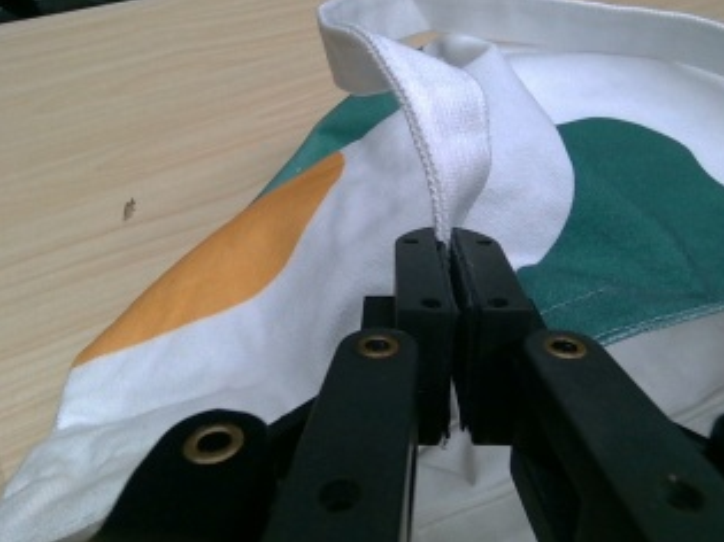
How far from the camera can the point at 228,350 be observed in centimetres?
20.1

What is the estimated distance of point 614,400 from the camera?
6.1 centimetres

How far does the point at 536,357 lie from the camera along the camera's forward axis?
0.071 m

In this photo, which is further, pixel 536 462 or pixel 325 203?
pixel 325 203

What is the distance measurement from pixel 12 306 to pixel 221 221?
0.339 ft

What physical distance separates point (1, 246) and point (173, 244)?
3.33 inches

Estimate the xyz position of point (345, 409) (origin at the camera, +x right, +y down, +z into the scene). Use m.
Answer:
(-0.002, 0.017, 0.063)

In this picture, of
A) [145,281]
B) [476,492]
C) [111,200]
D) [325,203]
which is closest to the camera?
[476,492]

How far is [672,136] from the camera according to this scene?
0.227 meters

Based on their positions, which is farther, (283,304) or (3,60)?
(3,60)

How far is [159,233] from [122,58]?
0.167m

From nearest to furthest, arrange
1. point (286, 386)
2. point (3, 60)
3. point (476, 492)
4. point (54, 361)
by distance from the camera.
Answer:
point (476, 492) → point (286, 386) → point (54, 361) → point (3, 60)

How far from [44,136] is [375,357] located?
0.325m

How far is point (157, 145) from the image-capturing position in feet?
1.032

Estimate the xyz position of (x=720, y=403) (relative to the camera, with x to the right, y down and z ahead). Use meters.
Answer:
(0.154, 0.057, 0.200)

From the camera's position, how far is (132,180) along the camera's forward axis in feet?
0.978

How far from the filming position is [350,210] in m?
0.205

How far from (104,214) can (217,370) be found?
0.452 feet

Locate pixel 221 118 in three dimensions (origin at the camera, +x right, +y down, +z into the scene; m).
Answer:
(-0.089, -0.098, 0.329)

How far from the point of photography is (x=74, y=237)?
0.901ft

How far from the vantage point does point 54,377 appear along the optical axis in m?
0.231

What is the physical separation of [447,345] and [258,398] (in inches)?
4.87

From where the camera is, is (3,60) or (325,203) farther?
(3,60)
